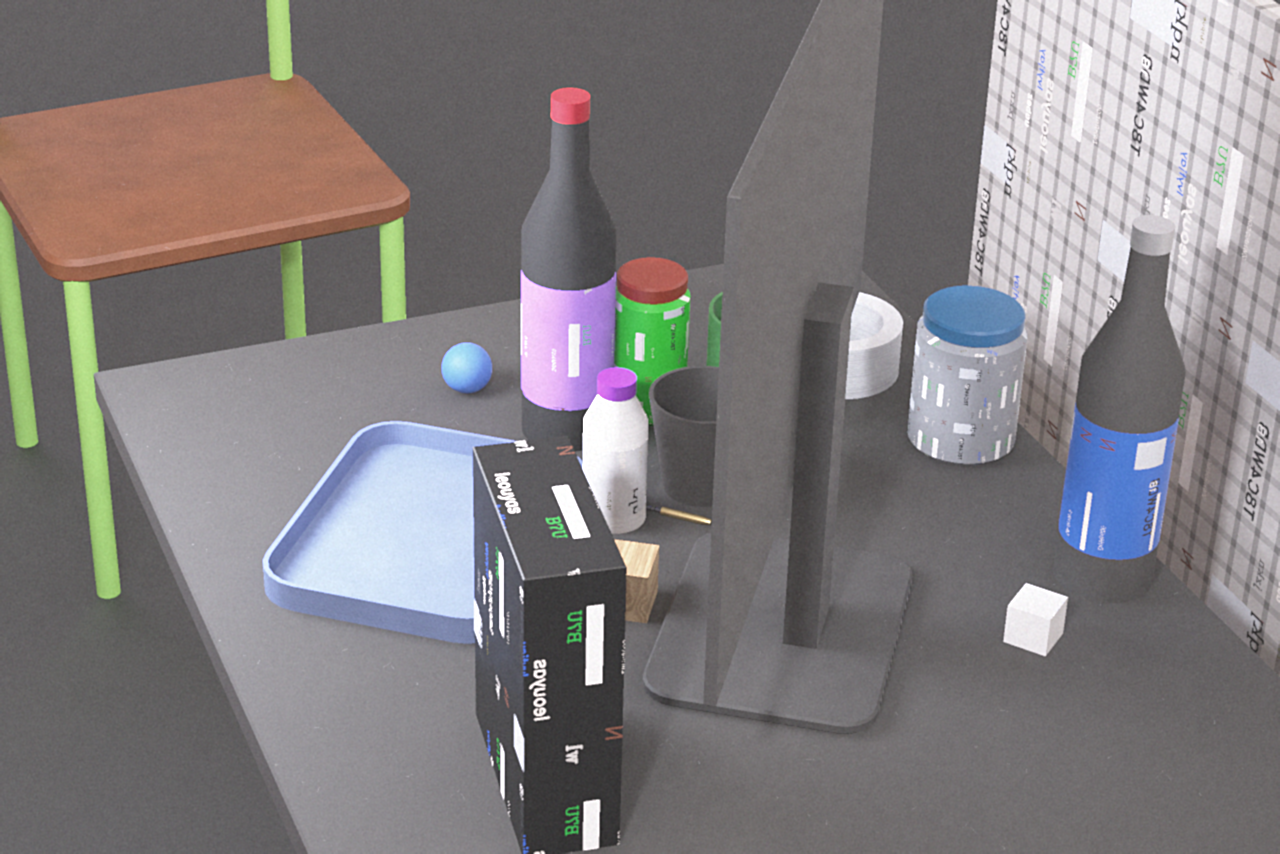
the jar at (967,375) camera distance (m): 2.01
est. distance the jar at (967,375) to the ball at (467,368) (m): 0.42
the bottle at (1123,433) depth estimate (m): 1.82
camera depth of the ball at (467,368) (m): 2.11
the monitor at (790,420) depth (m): 1.70
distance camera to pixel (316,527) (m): 1.95
